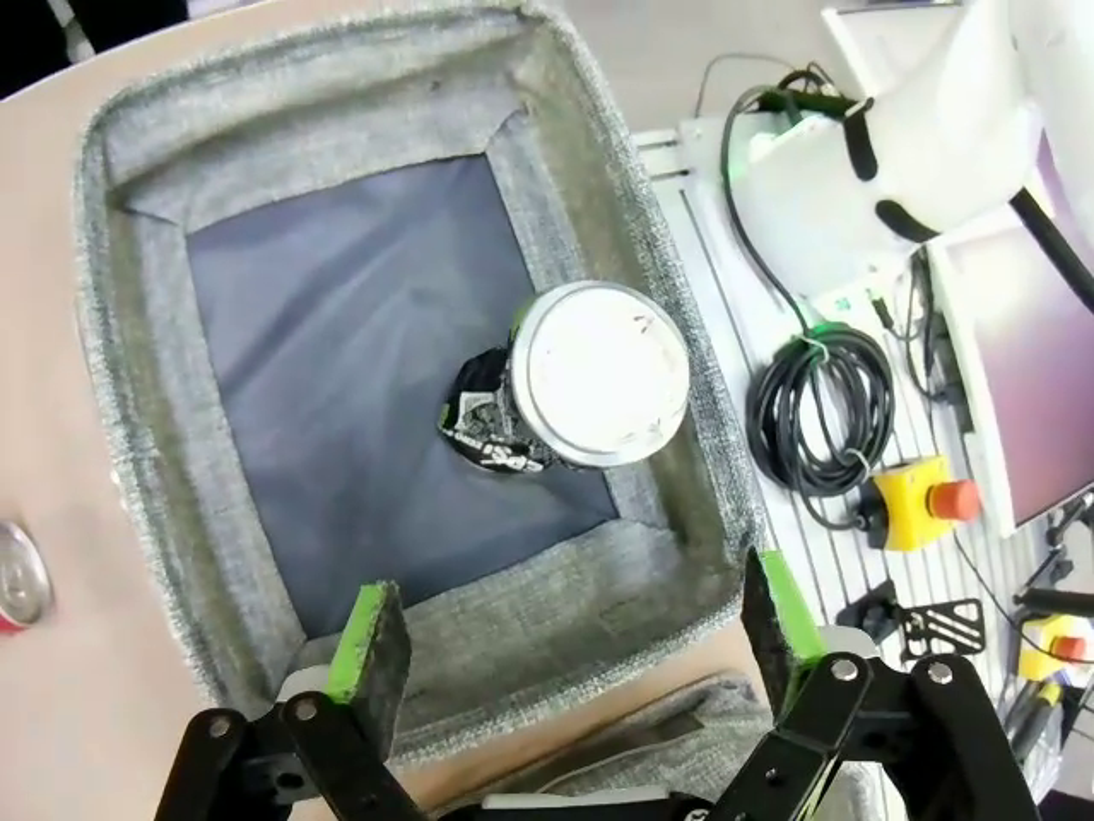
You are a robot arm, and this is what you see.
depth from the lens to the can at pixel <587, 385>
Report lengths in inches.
7.0in
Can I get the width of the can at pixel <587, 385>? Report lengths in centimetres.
5.1cm
